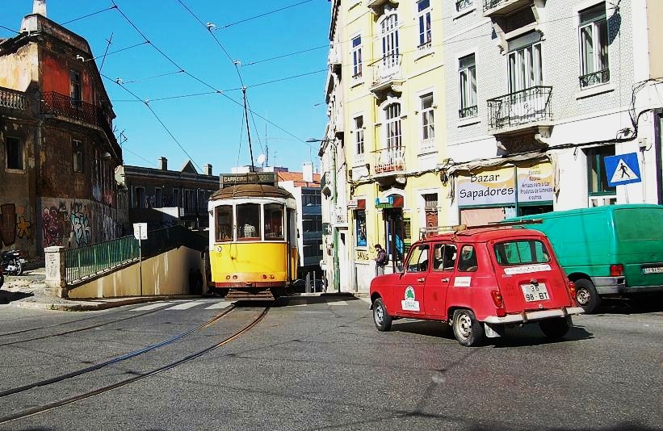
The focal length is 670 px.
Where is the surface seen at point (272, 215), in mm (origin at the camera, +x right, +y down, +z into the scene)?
(-1612, -11, 18281)

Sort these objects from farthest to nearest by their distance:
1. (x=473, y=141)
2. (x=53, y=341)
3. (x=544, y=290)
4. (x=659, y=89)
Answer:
(x=473, y=141) > (x=659, y=89) > (x=53, y=341) > (x=544, y=290)

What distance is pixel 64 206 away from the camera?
30.1m

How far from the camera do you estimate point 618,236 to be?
1288cm

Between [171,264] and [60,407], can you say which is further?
[171,264]

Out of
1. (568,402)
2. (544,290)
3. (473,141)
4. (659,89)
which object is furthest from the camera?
(473,141)

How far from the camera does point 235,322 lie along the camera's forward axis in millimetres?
14266

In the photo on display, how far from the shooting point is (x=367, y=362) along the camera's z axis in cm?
864

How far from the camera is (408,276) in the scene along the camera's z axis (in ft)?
36.6

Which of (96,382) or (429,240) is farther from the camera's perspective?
(429,240)

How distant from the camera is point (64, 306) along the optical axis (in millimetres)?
17406

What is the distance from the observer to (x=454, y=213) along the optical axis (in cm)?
2316

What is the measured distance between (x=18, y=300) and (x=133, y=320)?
5887mm

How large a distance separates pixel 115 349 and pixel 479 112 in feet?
49.5

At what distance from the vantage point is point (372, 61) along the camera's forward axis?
28.9 metres

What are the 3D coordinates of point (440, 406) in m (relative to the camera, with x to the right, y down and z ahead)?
(1.02, 1.79, 6.26)

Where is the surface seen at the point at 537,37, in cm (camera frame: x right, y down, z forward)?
(591, -511, 1917)

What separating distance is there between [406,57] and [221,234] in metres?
11.9

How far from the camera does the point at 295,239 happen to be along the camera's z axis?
62.4 feet

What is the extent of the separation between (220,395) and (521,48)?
636 inches

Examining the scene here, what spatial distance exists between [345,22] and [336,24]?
702cm

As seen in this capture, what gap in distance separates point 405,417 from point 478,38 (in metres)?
18.1

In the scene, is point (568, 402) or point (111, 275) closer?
point (568, 402)
